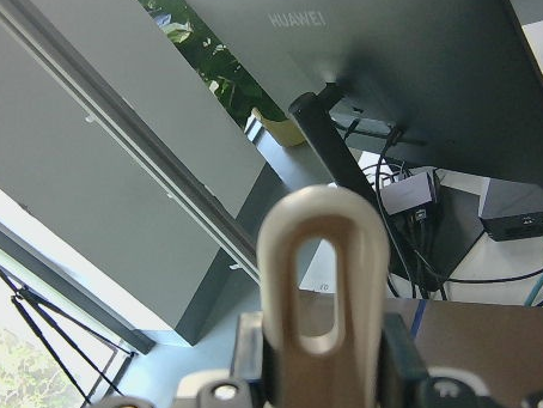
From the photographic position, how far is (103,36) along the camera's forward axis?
1779 mm

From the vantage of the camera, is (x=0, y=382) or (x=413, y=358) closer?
(x=413, y=358)

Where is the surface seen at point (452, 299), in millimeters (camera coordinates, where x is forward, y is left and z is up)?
(771, -252, -133)

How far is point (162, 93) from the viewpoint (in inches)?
76.84

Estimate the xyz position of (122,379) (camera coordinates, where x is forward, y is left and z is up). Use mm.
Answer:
(2143, 568, -671)

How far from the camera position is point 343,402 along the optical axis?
0.152 meters

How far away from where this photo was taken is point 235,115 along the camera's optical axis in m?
2.339

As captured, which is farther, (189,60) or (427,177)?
(189,60)

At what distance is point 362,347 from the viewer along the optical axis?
0.144 m

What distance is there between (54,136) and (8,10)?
1207 millimetres

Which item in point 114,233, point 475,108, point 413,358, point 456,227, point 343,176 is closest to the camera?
point 413,358

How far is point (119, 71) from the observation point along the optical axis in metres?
1.821

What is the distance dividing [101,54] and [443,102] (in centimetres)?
141.7

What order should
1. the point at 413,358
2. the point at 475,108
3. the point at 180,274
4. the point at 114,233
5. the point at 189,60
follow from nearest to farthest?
1. the point at 413,358
2. the point at 475,108
3. the point at 114,233
4. the point at 180,274
5. the point at 189,60

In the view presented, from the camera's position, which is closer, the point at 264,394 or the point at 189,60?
the point at 264,394

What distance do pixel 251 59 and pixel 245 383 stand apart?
73.8 centimetres

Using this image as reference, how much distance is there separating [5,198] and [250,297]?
89.5 centimetres

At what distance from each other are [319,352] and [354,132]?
687 mm

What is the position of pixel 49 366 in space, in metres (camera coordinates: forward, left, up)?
(1.977, 0.779, -0.572)

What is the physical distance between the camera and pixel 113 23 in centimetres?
180.6

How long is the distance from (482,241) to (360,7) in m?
0.418

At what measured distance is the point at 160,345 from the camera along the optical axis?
215.4 centimetres

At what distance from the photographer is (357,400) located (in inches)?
5.92
